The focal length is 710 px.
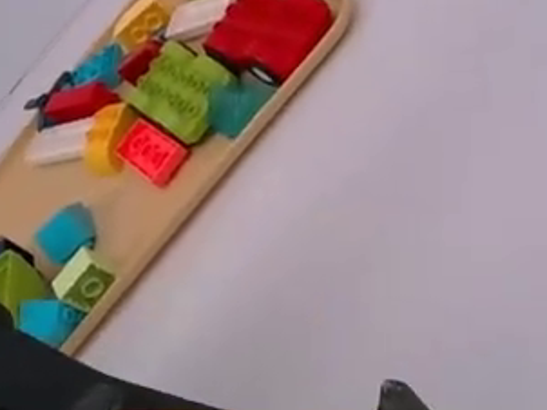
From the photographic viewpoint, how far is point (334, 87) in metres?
0.427

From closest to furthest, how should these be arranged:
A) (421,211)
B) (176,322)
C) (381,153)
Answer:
(421,211) < (381,153) < (176,322)

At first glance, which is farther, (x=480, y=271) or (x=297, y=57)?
(x=297, y=57)

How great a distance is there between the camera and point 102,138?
1.718ft

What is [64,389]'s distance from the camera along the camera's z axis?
0.337 ft

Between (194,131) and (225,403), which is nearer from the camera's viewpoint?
(225,403)

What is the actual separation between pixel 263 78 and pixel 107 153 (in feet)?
0.458

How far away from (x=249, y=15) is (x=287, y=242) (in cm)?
16.7

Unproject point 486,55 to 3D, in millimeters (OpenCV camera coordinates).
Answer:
(110, -78, 368)

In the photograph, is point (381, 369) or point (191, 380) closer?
point (381, 369)

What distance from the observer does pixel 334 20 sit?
0.443 meters

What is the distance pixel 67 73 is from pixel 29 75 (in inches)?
5.89

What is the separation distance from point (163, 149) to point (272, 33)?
0.355 feet

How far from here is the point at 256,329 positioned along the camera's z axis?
37.4 centimetres

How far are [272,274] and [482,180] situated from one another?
0.397 ft

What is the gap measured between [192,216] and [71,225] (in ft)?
0.312

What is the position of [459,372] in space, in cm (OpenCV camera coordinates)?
(7.5, 6.8, 29.7)

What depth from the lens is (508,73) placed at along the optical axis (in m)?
0.354

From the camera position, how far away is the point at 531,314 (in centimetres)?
29.0

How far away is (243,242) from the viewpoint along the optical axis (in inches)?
16.20

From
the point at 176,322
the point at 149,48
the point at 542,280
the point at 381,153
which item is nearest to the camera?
the point at 542,280

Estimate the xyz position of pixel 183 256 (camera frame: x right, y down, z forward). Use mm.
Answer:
(-55, 31, 438)

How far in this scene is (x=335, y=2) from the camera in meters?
0.450
